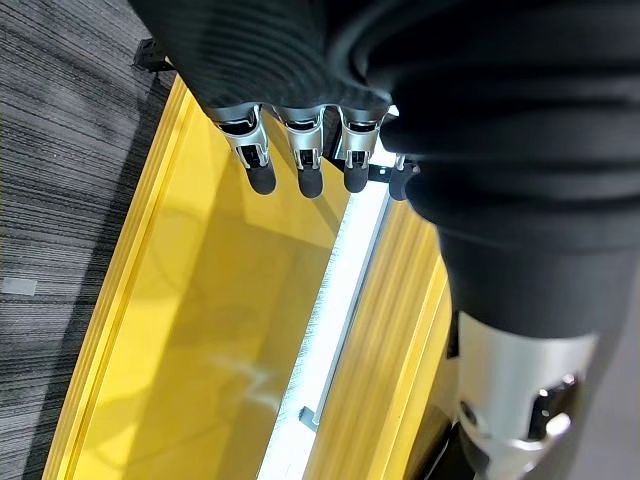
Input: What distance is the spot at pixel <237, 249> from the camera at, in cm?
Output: 47.0 cm
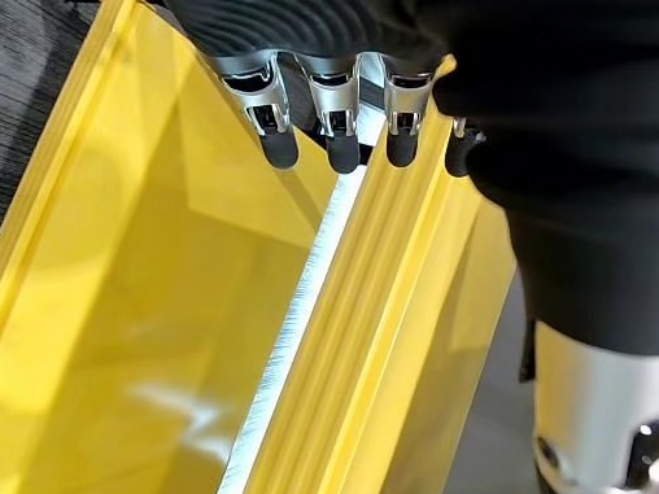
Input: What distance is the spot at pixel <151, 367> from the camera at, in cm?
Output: 48.6 cm
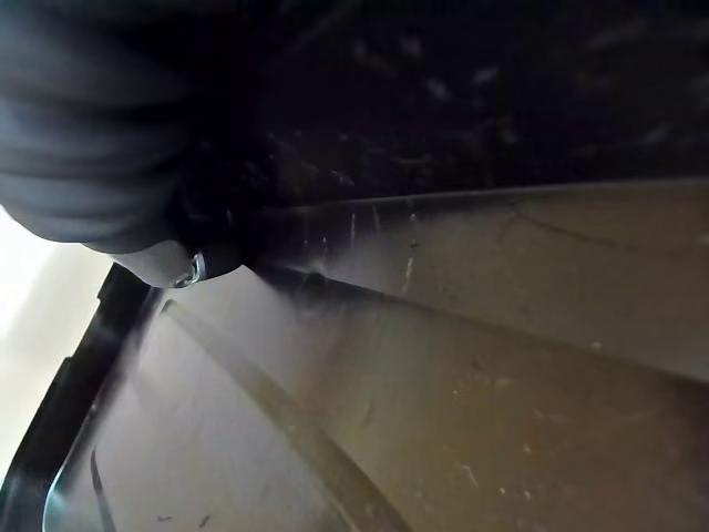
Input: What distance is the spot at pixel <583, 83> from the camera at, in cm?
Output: 4.2 cm
